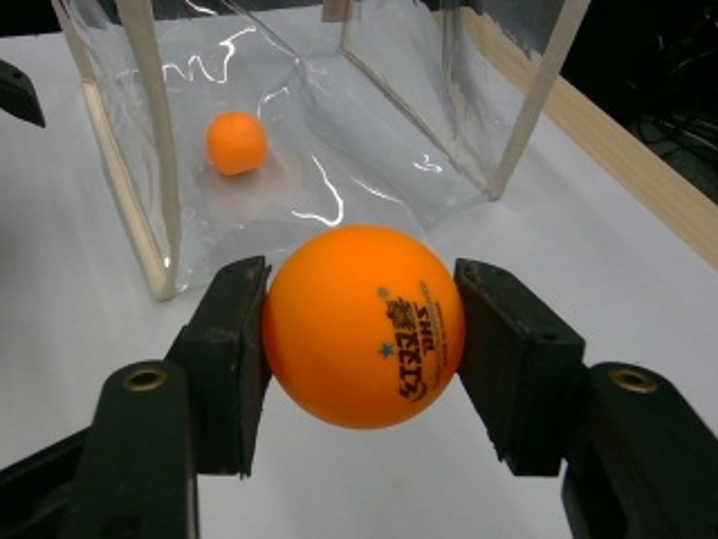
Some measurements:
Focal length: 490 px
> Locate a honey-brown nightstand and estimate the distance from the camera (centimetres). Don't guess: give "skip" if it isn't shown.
skip
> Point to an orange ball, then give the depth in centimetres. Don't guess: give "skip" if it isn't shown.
(364, 329), 7 cm
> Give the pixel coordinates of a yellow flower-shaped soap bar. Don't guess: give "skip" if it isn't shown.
skip
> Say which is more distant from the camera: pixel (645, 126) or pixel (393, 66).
pixel (645, 126)
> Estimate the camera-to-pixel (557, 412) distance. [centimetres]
8
